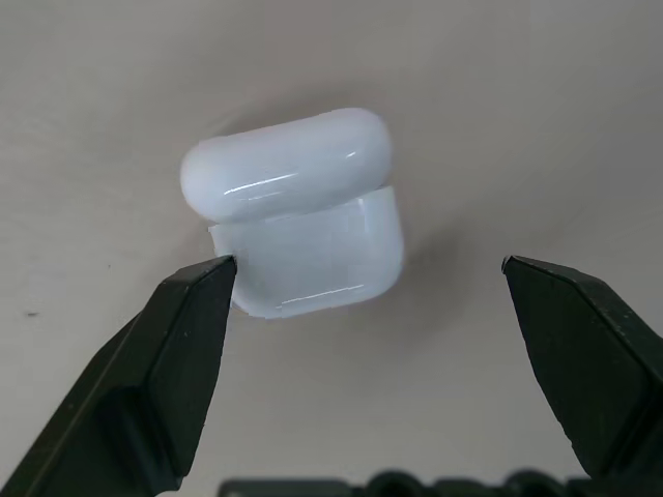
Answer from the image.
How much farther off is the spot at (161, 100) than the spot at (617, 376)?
40 millimeters
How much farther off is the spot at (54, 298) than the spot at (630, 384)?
49 millimeters
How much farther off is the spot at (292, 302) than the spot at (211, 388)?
25 millimeters
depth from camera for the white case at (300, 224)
100 millimeters
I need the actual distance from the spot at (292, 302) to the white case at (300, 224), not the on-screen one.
20 millimeters
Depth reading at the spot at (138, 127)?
106 millimeters
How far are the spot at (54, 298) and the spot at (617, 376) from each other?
132 millimeters
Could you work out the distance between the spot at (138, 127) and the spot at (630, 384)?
118 millimeters
